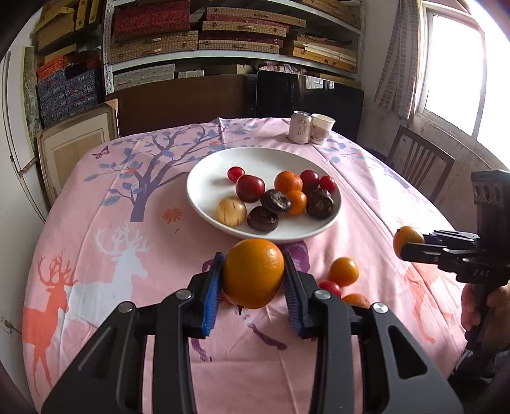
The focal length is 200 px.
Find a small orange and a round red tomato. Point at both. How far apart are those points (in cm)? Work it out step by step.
Small orange: at (287, 182), depth: about 29.9 cm
Round red tomato: at (335, 286), depth: about 19.0 cm
Difference across the image: about 13.3 cm
Depth difference = 29.9 - 19.0 = 10.9 cm
Total distance = sqrt(difference across the image^2 + depth difference^2) = sqrt(13.3^2 + 10.9^2) = 17.2 cm
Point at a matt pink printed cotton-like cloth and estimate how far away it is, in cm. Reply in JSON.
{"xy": [123, 235], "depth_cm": 24.2}
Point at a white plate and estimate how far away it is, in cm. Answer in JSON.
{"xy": [207, 184], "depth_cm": 32.7}
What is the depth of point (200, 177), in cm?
32.2
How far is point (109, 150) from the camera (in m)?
0.451
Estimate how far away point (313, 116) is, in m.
0.506
